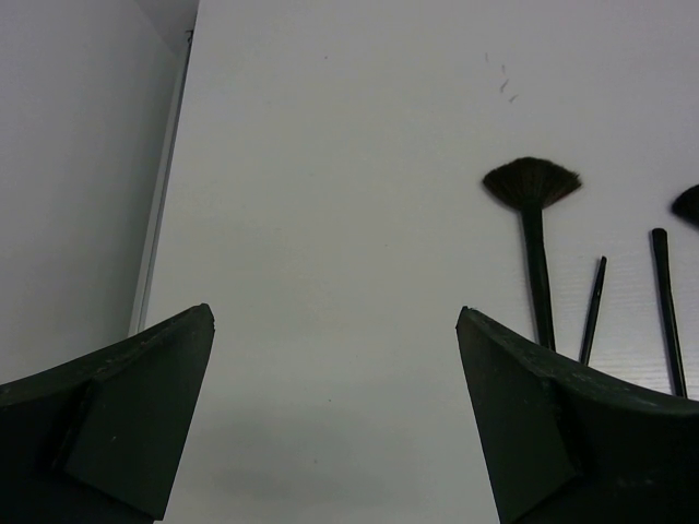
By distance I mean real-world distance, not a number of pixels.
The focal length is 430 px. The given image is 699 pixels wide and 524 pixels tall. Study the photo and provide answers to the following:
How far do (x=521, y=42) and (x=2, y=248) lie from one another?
53.7cm

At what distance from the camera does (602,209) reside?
356 millimetres

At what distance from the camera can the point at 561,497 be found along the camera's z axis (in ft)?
0.254

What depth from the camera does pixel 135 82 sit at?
576mm

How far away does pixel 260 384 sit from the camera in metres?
0.363

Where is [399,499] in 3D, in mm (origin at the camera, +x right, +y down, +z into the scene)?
(34, 176, 315)

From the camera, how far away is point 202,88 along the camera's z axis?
0.489m

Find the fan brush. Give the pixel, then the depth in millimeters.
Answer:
(531, 187), 368 millimeters

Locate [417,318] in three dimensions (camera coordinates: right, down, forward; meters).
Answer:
(0.053, 0.046, 0.356)

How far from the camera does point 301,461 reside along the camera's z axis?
33.7 centimetres

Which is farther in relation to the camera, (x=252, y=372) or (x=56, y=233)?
(x=56, y=233)

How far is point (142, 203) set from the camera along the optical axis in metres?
0.574

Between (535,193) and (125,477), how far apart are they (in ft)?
1.174

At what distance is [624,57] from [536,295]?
252 mm

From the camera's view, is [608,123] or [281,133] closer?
[608,123]

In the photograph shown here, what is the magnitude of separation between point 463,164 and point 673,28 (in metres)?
0.236

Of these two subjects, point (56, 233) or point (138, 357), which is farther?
point (56, 233)

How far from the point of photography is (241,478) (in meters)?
0.342
